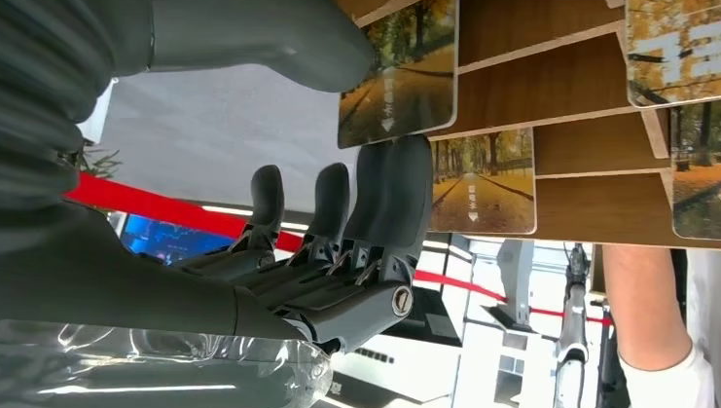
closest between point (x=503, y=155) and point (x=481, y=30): Point (x=481, y=30).
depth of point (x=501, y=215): 15.7 cm.
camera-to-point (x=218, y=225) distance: 82.8 cm.
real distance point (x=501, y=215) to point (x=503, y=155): 2.3 cm.
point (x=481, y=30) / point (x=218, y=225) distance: 77.5 cm.
